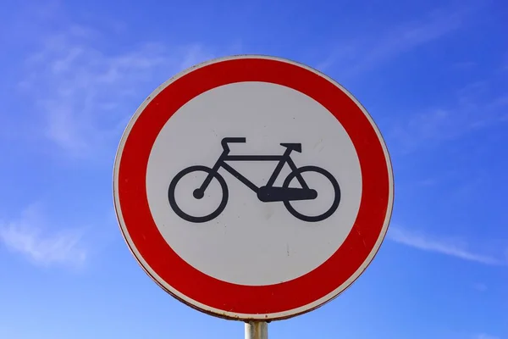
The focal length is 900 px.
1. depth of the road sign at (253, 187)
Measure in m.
1.9m.
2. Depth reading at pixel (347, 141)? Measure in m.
2.0m.
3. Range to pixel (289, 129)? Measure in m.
2.0m.
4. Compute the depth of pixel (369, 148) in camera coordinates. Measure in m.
2.0m.
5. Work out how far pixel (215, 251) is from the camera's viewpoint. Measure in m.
1.9m.
